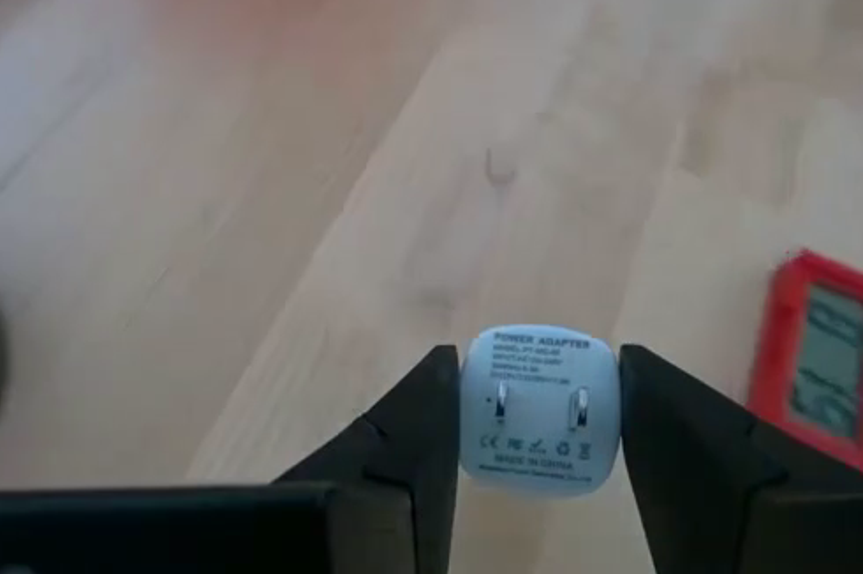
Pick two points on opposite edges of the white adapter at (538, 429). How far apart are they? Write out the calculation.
True size ≈ 2.8 cm
Edges: (535, 492), (544, 327)
Size in pixels = sqrt((544 - 535)^2 + (492 - 327)^2) = 165 px
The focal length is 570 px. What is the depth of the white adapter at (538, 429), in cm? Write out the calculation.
Distance = focal length * true size / size in pixels = 570 * 2.8 / 165 = 9.7 cm
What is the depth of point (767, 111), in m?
0.22
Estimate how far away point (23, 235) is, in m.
0.17
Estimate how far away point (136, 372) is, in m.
0.16
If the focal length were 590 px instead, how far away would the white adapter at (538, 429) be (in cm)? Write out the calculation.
Distance = focal length * true size / size in pixels = 590 * 2.8 / 165 = 10.0 cm
